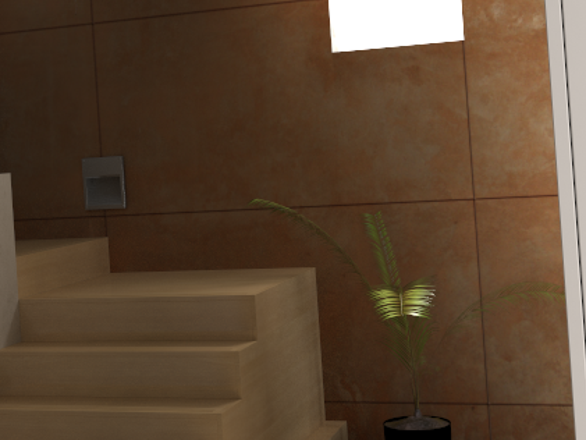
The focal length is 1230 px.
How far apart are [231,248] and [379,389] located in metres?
0.95

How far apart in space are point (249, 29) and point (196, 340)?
1.66 m

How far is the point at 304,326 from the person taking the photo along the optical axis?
5.64 m

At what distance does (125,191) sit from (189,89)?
0.61 m

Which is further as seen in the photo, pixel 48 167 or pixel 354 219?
pixel 48 167

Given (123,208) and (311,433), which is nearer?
(311,433)

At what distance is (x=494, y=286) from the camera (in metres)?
5.69

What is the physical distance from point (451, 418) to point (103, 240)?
1848mm

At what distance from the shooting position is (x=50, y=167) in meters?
6.21

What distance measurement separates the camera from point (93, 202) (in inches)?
242

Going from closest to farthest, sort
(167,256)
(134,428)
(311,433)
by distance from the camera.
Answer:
(134,428) < (311,433) < (167,256)

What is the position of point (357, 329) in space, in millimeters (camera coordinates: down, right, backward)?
(504, 289, -5866)

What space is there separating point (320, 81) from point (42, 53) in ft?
4.79

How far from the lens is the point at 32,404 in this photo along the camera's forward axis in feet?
15.7

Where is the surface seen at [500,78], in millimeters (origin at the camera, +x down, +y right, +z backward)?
(-632, 913, -5618)

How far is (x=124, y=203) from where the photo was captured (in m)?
6.10

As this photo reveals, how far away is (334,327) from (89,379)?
1432 millimetres

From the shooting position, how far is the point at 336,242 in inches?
215

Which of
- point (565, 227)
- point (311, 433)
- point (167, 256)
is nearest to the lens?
point (565, 227)

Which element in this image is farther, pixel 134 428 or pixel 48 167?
pixel 48 167

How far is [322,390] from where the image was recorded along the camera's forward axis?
5.91 metres

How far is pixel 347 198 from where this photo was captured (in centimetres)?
583

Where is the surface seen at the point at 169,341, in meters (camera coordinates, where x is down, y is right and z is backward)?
(0.49, -0.50, -5.01)
